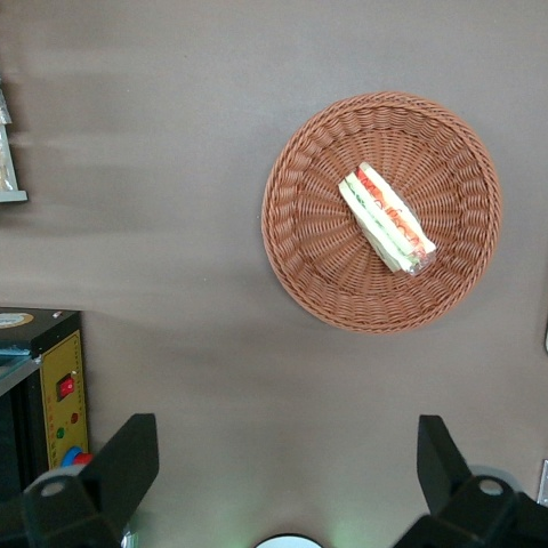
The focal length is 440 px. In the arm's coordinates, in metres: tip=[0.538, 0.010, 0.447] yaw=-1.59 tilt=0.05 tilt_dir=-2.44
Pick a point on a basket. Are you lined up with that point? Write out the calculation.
Basket: pixel (299, 252)
Spot straight below the gripper: (302, 254)
Gap right in the picture ≈ -0.004 m
Gap up in the picture ≈ 0.003 m
Picture right, in the arm's axes = (cos(yaw), sin(yaw)) = (cos(-1.59), sin(-1.59)) = (-0.019, -1.000)
Picture up, in the arm's axes = (-sin(yaw), cos(yaw)) = (1.000, -0.019)
Move = gap right × picture right + gap up × picture up = -0.004 × (-0.019, -1.000) + 0.003 × (1.000, -0.019) = (0.003, 0.004) m
New position = tip + move = (0.538, 0.010) + (0.003, 0.004) = (0.541, 0.014) m
Distance to move = √(0.003² + 0.004²) = 0.005 m
Lined up (within 0.02 m)? 0.005 < 0.02, so yes
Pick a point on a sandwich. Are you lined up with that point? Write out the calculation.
Sandwich: pixel (386, 217)
Spot straight below the gripper: (302, 254)
Gap right in the picture ≈ 0.097 m
Gap up in the picture ≈ 0.052 m
Picture right, in the arm's axes = (cos(yaw), sin(yaw)) = (cos(-1.59), sin(-1.59)) = (-0.019, -1.000)
Picture up, in the arm's axes = (-sin(yaw), cos(yaw)) = (1.000, -0.019)
Move = gap right × picture right + gap up × picture up = 0.097 × (-0.019, -1.000) + 0.052 × (1.000, -0.019) = (0.050, -0.098) m
New position = tip + move = (0.538, 0.010) + (0.050, -0.098) = (0.588, -0.088) m
Distance to move = √(0.050² + (-0.098)²) = 0.110 m
Lined up (within 0.02 m)? 0.110 ≥ 0.02, so no
